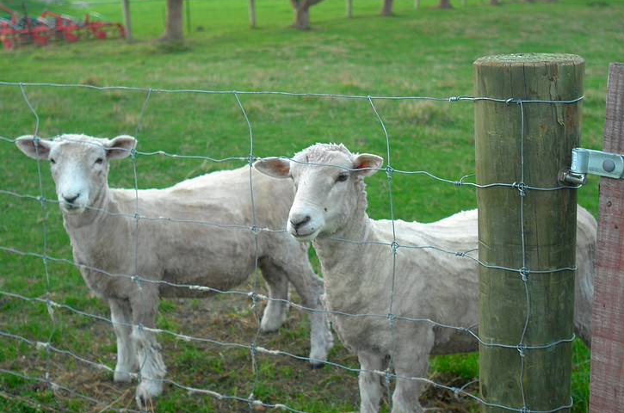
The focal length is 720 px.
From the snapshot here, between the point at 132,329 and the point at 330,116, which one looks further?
the point at 330,116

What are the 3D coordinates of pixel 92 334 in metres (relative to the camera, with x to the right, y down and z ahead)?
(-1.64, 0.96, 5.47)

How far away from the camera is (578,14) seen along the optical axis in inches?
1357

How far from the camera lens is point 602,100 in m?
12.0

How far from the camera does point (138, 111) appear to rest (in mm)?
12901

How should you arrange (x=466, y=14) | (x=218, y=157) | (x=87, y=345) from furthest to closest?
(x=466, y=14) → (x=218, y=157) → (x=87, y=345)

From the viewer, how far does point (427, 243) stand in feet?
12.3

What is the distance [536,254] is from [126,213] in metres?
3.10

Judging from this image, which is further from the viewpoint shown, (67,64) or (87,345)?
(67,64)

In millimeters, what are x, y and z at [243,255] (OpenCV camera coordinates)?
(-475, 336, 5013)

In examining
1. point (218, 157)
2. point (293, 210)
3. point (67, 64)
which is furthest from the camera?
point (67, 64)

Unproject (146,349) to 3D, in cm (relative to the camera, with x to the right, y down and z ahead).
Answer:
(-104, 90, 459)

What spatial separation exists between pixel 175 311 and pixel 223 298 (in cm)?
41

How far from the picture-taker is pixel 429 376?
4574mm

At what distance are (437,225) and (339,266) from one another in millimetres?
801

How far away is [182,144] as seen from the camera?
1056cm

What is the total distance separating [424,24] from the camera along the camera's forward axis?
30473 mm

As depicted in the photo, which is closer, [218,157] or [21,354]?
[21,354]

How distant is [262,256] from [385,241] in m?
1.68

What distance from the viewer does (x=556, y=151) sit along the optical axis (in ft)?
7.61

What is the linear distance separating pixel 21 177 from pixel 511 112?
8134mm

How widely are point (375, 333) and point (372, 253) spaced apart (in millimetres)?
394

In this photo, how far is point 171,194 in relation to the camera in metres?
5.08
